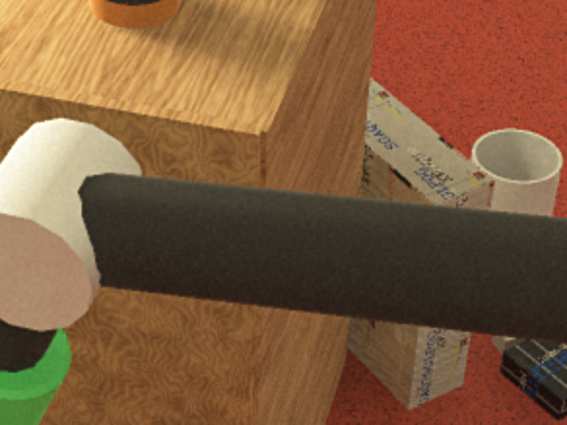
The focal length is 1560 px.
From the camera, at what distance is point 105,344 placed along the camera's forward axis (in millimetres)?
943

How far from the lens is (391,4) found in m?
1.827

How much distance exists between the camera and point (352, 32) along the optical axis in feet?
3.433

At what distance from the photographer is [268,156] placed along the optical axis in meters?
0.836
